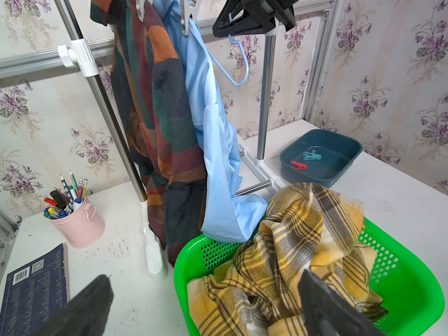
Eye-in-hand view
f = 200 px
- For alignment with the dark plaid shirt at (163, 106), is a left correction of the hand required?
- Yes
- For alignment with the green basket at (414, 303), is a left correction of the hand required?
- No
- For alignment with the yellow-and-grey plaid shirt at (293, 248), is a left correction of the hand required?
- No
- how far till the fingertips are even with the yellow-and-grey plaid shirt at (293, 248)
(Unit: cm) Use a full sentence.
- The along-axis distance from the fingertips to the yellow-and-grey plaid shirt at (293, 248) works out to 17.5 cm.
- Along the approach vector, what's the offset from the TCP to the green basket? (Unit: cm) Use a full sentence.
- The gripper's remaining advance to be level with the green basket is 11.7 cm.
- Along the approach axis only, how far from the fingertips to the dark plaid shirt at (163, 106)? (Unit: cm) Use a full sentence.
- The remaining forward travel before the fingers are even with the dark plaid shirt at (163, 106) is 17.3 cm.
